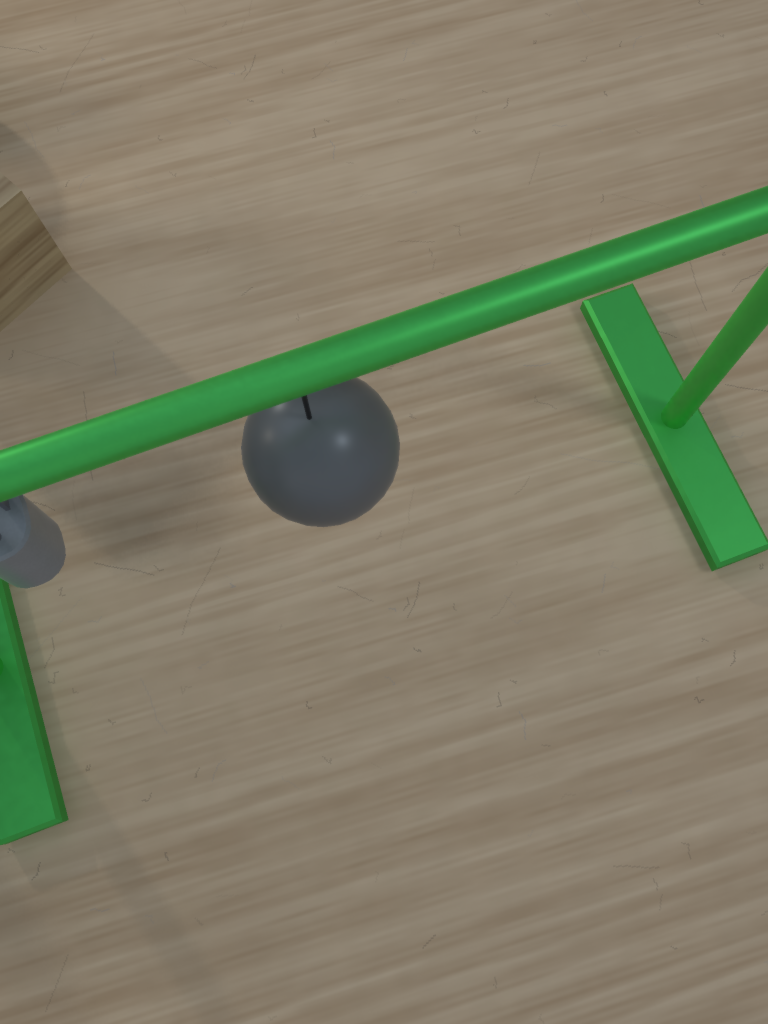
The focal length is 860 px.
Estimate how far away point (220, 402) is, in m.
0.243
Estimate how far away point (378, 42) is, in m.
0.537
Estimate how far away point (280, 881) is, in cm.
39.9
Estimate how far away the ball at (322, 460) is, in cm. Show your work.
Actual size: about 5.4 cm
Edges: (251, 485), (397, 434)
Size in pixels = sqrt((397 - 251)^2 + (485 - 434)^2) = 155 px
Distance = focal length * actual size / size in pixels = 860 * 5.4 / 155 = 30.0 cm
